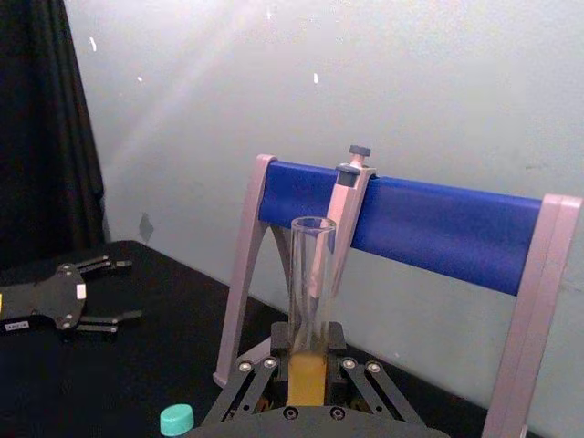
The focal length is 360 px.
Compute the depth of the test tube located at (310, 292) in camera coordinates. 131mm
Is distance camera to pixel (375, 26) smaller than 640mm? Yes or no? Yes
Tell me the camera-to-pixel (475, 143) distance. 354mm
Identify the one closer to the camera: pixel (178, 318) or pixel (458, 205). Pixel (458, 205)
